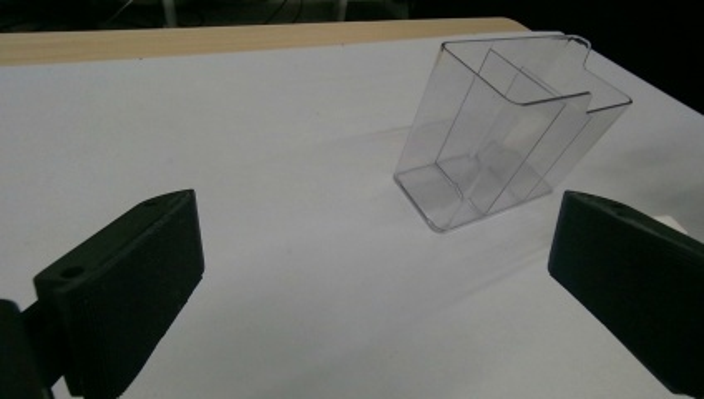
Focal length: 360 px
> Camera-to-organizer at (x=518, y=110) range (centimetres)?
17 cm.
> What's the minimum gripper opening that fits around the organizer at (x=518, y=110) (centimetres)?
16 cm.
